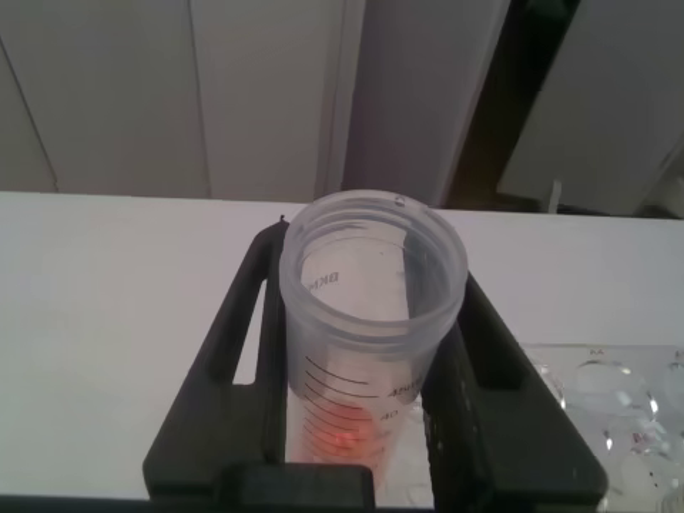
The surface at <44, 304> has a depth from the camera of 25.3 cm.
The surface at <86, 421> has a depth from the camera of 21.2 cm.
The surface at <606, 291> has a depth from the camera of 32.2 cm.
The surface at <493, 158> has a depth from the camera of 175.0 cm.
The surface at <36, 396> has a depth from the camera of 21.7 cm.
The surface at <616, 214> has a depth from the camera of 146.8 cm.
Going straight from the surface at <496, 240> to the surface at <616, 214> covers 134.4 cm.
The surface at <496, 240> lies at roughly 34.3 cm from the camera.
